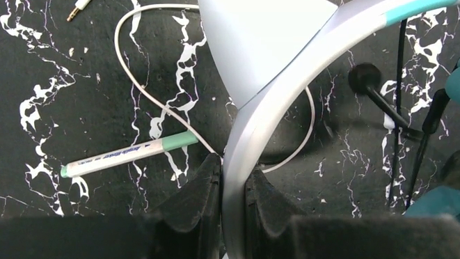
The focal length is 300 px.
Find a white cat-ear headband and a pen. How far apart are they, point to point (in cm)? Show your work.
White cat-ear headband: pixel (275, 88), depth ≈ 10.0 cm
Pen: pixel (129, 154), depth ≈ 26.6 cm
Gap in the image plane ≈ 11.5 cm
Depth gap = 26.6 - 10.0 = 16.6 cm
Total distance = √(gap in the image plane² + depth gap²) = √(11.5² + 16.6²) = 20.2 cm
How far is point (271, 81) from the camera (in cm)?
10.2
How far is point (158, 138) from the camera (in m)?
0.270
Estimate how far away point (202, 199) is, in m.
0.089
